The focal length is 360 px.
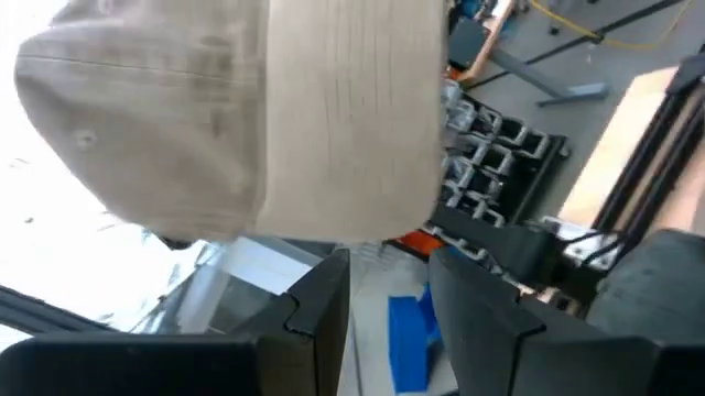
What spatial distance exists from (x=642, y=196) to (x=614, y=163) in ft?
0.352

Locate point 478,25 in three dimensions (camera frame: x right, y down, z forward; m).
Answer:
(0.691, -0.970, 1.958)

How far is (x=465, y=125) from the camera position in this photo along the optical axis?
213.7 centimetres

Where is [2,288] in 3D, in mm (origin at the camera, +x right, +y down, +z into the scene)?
(-466, 117, 468)

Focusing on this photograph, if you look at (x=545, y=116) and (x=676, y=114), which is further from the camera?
(x=545, y=116)

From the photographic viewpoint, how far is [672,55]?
67.51 inches

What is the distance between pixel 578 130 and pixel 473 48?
812 mm

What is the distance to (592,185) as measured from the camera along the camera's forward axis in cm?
62.9

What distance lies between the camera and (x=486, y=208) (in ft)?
6.916

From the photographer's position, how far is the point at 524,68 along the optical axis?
2.296 metres

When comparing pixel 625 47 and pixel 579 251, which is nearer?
pixel 579 251

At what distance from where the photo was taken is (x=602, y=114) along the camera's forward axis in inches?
78.32

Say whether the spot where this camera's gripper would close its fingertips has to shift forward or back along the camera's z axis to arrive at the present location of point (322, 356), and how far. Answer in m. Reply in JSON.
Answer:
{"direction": "back", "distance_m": 0.046}

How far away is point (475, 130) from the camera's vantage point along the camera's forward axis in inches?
85.01

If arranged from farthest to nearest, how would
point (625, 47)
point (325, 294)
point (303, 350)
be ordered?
point (625, 47) → point (325, 294) → point (303, 350)

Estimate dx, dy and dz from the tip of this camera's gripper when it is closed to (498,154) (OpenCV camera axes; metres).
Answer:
(0.858, -0.296, 2.022)

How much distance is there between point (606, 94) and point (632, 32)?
1.359ft

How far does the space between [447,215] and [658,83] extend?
428 mm

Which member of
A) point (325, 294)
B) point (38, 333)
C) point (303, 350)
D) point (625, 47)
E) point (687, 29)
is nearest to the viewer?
point (303, 350)

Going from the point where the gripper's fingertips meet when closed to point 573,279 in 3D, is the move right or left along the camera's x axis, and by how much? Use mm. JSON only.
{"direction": "right", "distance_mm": 310}

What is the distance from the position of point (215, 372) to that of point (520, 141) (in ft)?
7.622

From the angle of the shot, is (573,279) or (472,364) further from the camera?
(573,279)

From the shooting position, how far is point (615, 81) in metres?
2.009

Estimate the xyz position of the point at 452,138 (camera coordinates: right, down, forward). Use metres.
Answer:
(0.618, -0.394, 2.234)

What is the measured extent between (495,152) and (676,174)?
170.5 centimetres

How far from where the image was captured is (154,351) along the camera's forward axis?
0.035 meters

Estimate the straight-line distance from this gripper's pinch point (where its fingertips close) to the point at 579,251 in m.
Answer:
0.550
